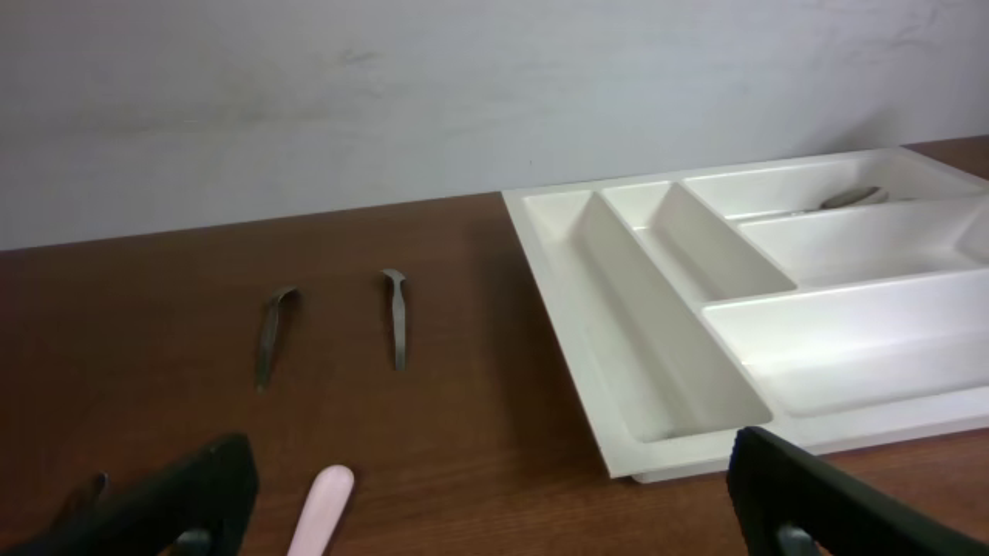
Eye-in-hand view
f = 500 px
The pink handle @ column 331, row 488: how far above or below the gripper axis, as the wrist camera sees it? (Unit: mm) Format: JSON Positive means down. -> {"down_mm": 152}
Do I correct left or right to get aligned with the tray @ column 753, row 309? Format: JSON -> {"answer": "right"}
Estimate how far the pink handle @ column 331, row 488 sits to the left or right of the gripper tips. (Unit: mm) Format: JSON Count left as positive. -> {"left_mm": 90}
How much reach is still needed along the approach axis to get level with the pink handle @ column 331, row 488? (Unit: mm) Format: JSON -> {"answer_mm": 125}
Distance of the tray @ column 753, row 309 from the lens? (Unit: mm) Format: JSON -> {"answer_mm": 327}
